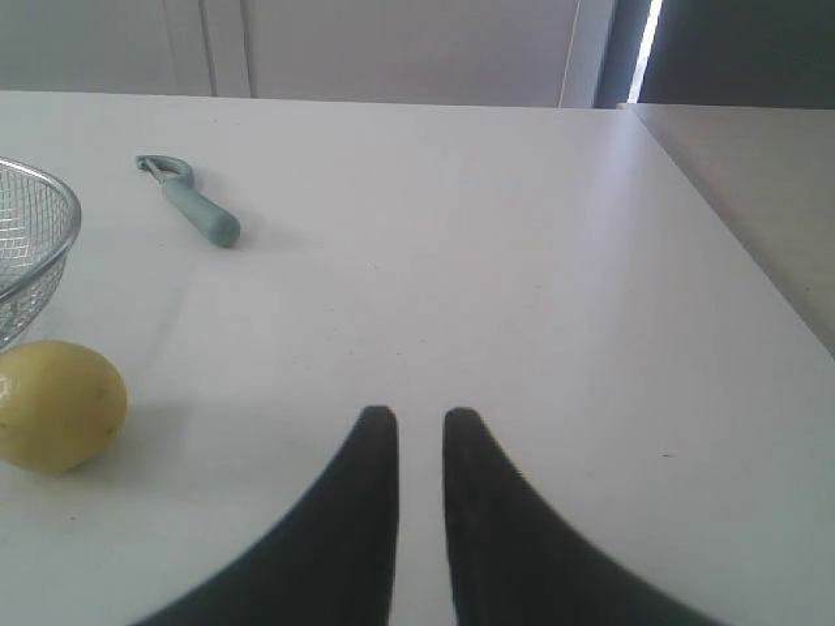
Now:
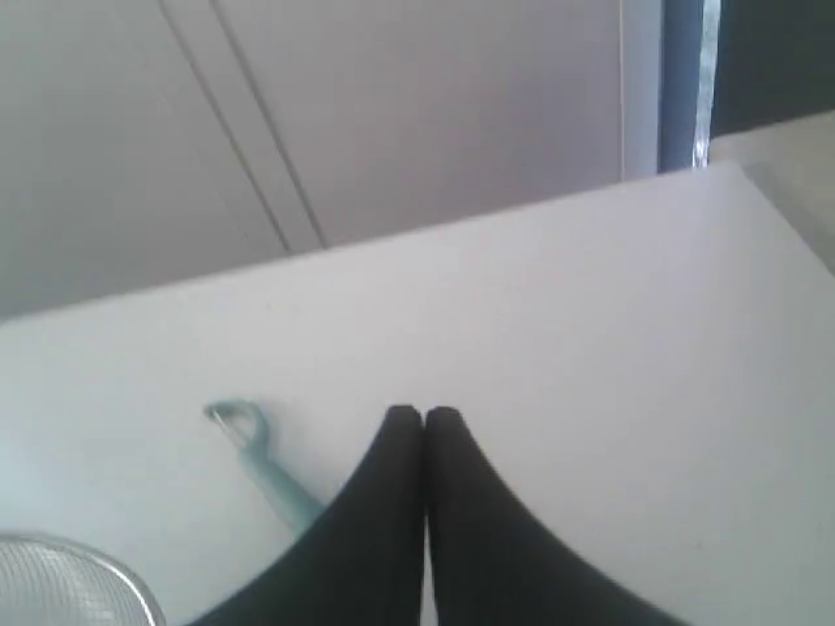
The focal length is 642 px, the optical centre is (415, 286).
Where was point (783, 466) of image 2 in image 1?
[619, 251]
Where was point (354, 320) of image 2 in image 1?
[290, 130]
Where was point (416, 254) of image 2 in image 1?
[358, 108]
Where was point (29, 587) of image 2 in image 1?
out of view
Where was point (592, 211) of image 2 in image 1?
[514, 114]
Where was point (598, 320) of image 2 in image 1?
[499, 165]
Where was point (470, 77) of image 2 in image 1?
[435, 38]
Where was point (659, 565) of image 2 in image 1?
[505, 282]
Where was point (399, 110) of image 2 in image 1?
[367, 50]
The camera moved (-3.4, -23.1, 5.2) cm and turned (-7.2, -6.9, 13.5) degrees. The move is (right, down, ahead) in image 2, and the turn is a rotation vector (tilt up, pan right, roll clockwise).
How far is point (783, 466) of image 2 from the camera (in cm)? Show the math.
Same point in image 1: (619, 251)
Lens distortion: small
With the camera's turn undone = (619, 251) rotated by (7.2, 6.9, -13.5) degrees = (688, 106)
Shift in y = 106 − 466 = -360 px
Pixels from centre = 106 − 286 = -180 px
Depth = (focal length × move down − pixels from centre × move ahead) ÷ shift = (642 × (-23.1) − (-180) × 5.2) ÷ (-360) = (-14830.2 − (-936)) ÷ (-360) = -13894.2 ÷ (-360) = 38.6 cm
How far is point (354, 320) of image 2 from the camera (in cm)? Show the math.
Same point in image 1: (290, 130)
Lens distortion: small
With the camera's turn undone = (290, 130) rotated by (7.2, 6.9, -13.5) degrees = (322, 72)
Shift in y = 72 − 320 = -248 px
Pixels from centre = 72 − 286 = -214 px
Depth = (focal length × move down − pixels from centre × move ahead) ÷ shift = (642 × (-23.1) − (-214) × 5.2) ÷ (-248) = (-14830.2 − (-1112.8)) ÷ (-248) = -13717.4 ÷ (-248) = 55.3 cm
